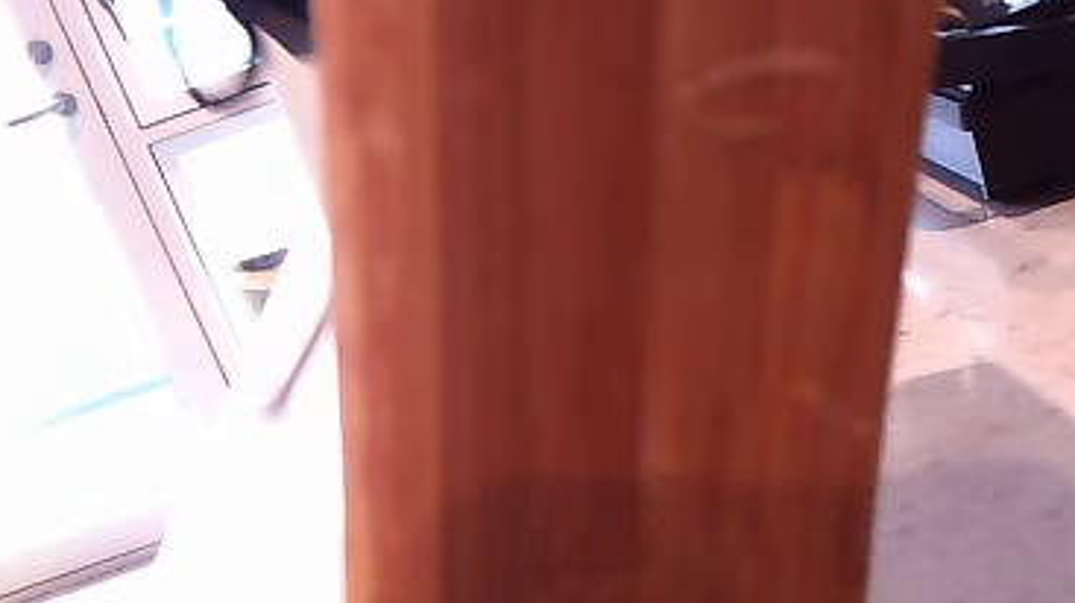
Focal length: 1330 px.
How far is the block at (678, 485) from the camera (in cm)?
9.0
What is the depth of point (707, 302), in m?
0.086
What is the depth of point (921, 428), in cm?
45.8
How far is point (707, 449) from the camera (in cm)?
9.0
